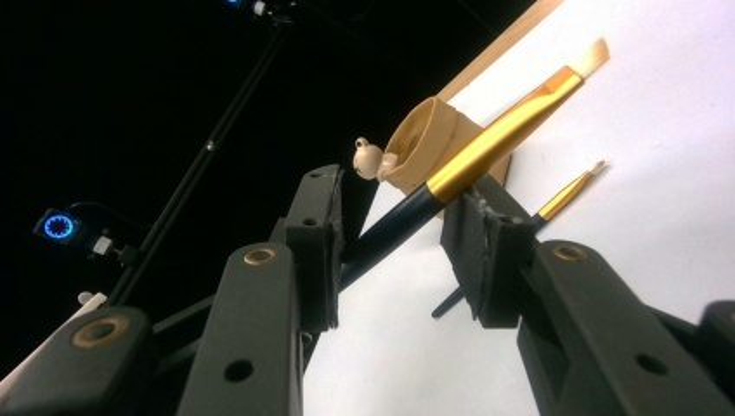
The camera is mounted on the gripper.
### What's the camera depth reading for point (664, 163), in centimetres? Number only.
17.1

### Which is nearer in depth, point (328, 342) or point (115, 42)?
point (328, 342)

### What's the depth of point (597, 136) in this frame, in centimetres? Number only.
21.9

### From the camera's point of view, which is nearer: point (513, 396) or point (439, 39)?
point (513, 396)

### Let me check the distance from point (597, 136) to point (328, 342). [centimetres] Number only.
36.9

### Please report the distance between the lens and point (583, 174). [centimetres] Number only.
20.6

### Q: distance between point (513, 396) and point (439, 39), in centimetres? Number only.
130.2

